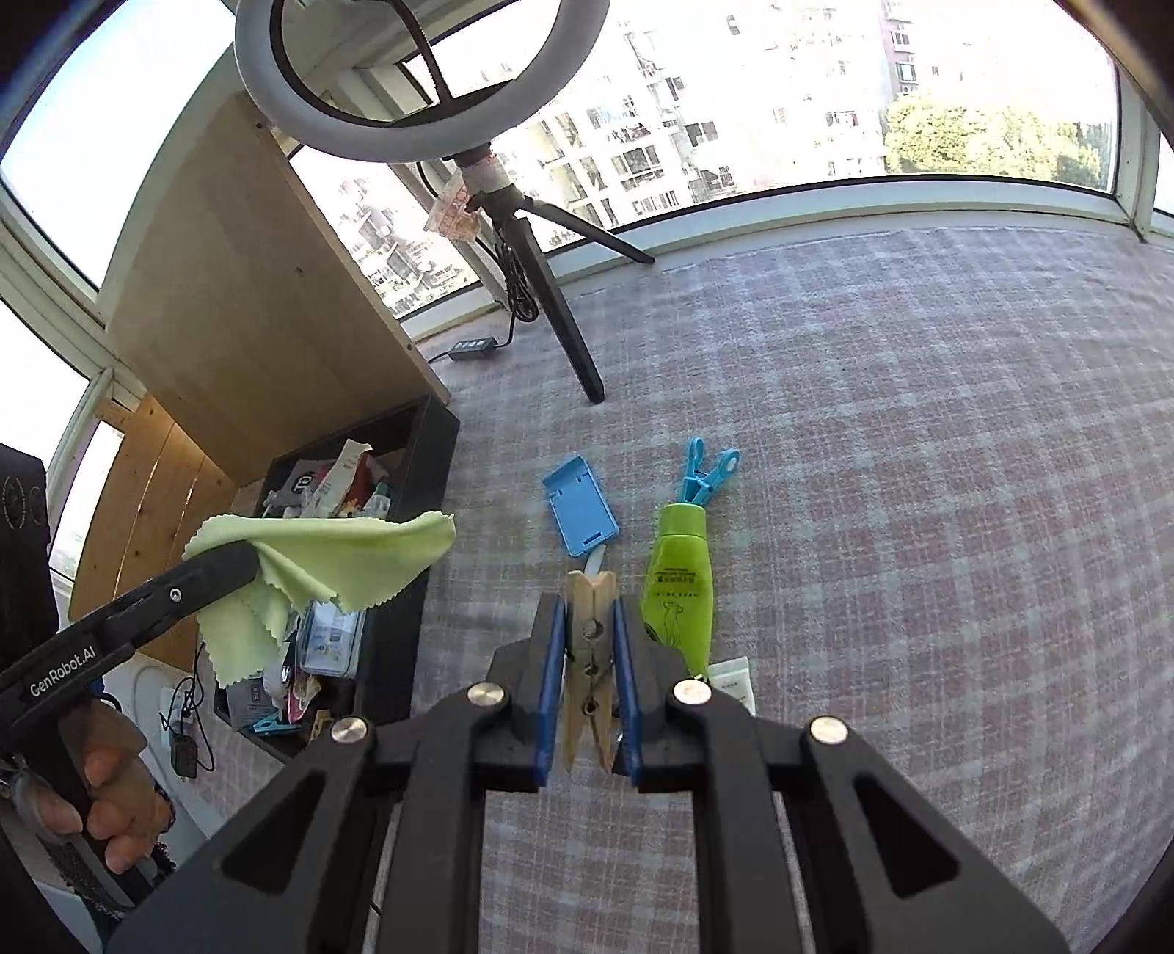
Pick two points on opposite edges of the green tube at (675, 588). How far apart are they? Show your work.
True span ≈ 3.9 cm
Edge pixels: (644, 586), (712, 591)
Apparent span = sqrt((712 - 644)^2 + (591 - 586)^2) = 68 px
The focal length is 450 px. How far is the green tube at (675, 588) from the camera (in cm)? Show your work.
Depth = focal length * true span / apparent span = 450 * 3.9 / 68 = 25.8 cm
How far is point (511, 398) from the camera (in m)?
0.41
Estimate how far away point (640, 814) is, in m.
0.21
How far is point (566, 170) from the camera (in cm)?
37.1
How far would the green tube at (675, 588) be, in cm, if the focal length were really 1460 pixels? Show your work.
Depth = focal length * true span / apparent span = 1460 * 3.9 / 68 = 83.7 cm
